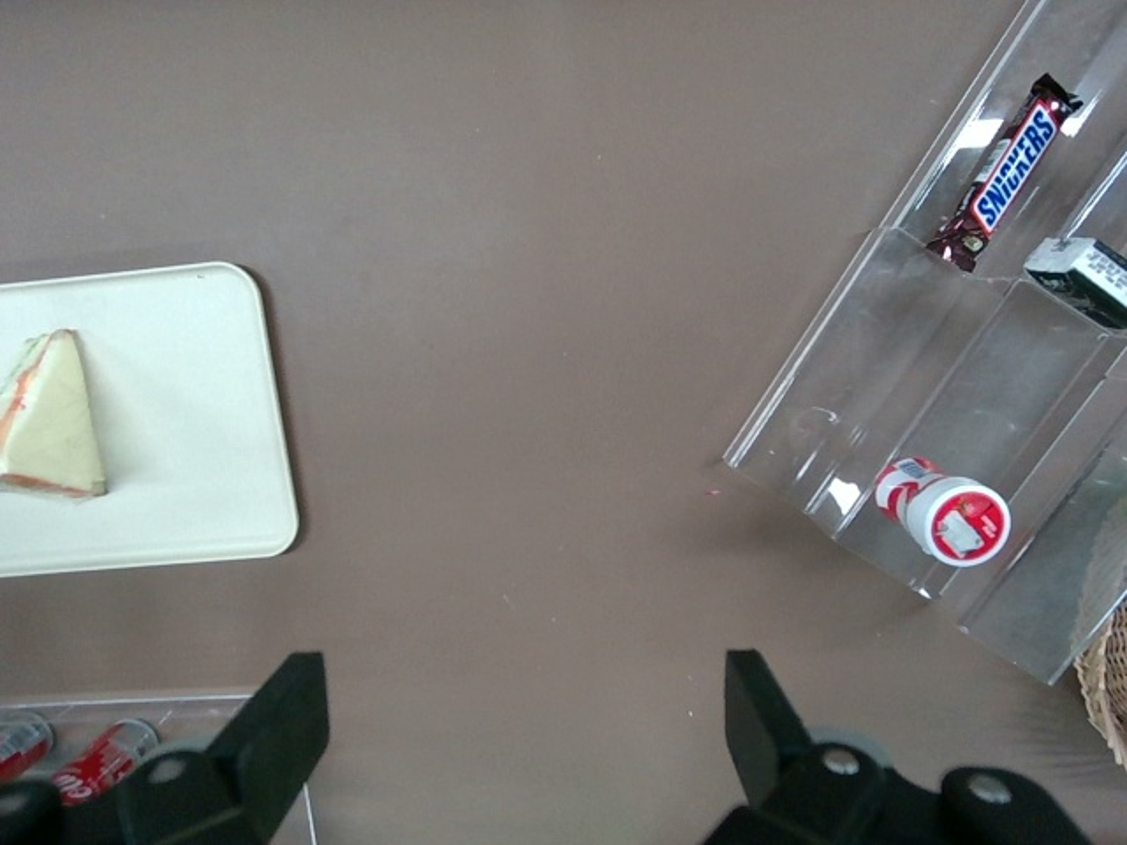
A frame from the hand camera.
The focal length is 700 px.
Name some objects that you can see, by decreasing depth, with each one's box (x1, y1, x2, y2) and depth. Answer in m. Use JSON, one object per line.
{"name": "white rectangular plate", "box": [0, 262, 298, 576], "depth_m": 0.610}
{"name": "white and red bottle", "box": [873, 458, 1011, 567], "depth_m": 0.396}

